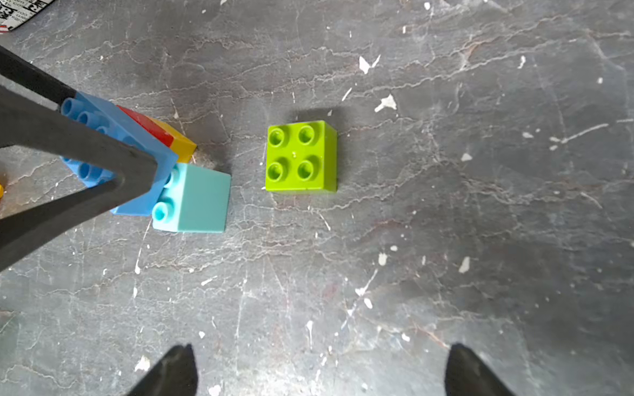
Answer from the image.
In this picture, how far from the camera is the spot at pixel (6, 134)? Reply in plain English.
From the lens, the spot at pixel (6, 134) is about 9.8cm away.
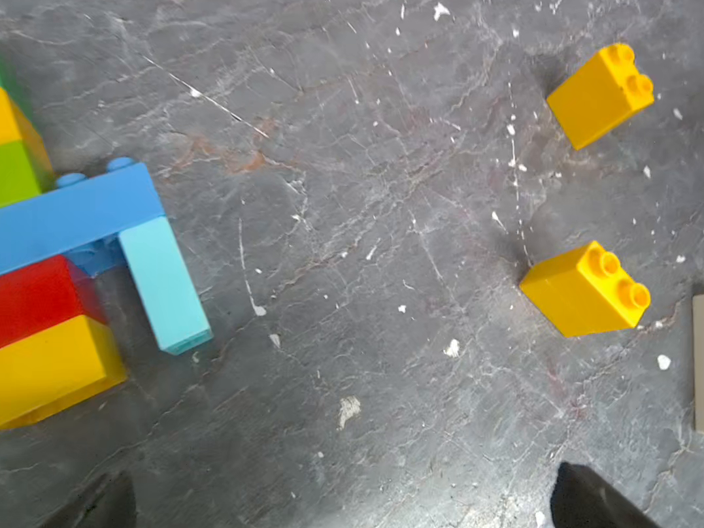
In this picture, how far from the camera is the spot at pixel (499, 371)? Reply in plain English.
From the lens, the spot at pixel (499, 371) is about 19.4cm away.
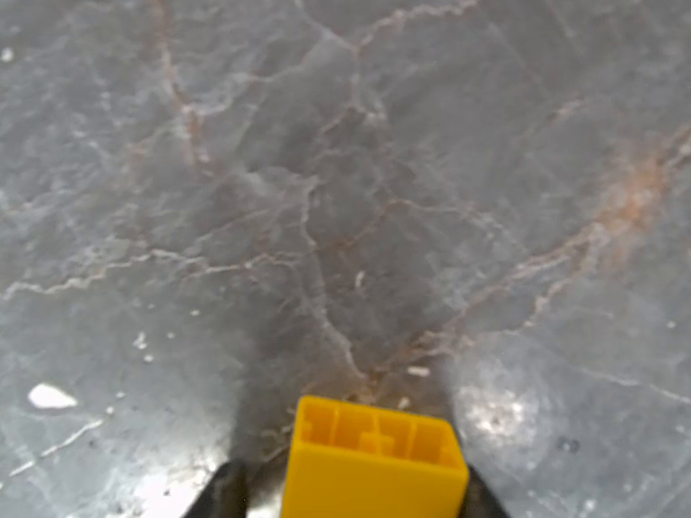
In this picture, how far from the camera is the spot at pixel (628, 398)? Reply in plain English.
From the lens, the spot at pixel (628, 398) is about 9.5cm away.
